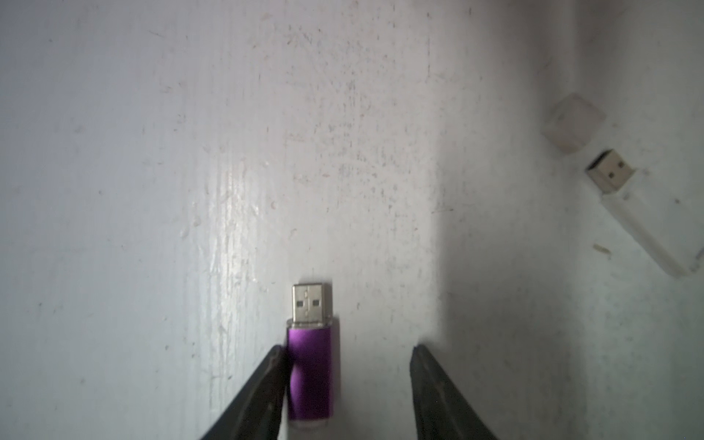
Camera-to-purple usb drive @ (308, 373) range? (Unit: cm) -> 9.2
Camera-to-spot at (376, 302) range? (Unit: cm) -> 10.1
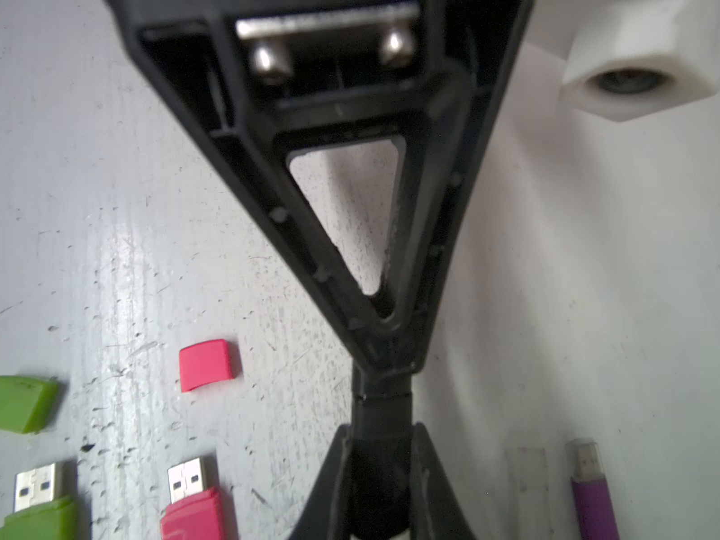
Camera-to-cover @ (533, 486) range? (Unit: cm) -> 14.0
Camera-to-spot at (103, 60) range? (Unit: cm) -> 17.4
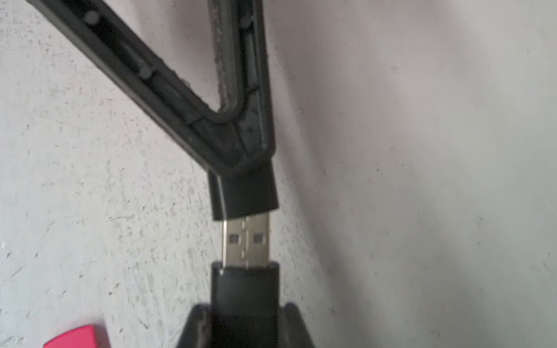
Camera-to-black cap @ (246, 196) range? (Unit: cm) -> 9.5
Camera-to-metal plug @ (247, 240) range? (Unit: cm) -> 9.8
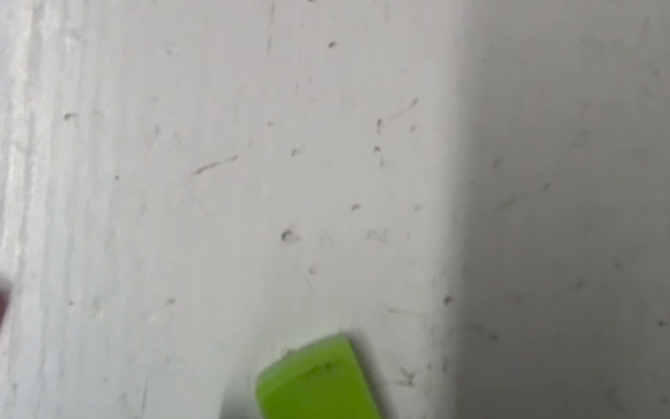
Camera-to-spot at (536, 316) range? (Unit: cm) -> 11.4
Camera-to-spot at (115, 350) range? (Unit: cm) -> 10.6
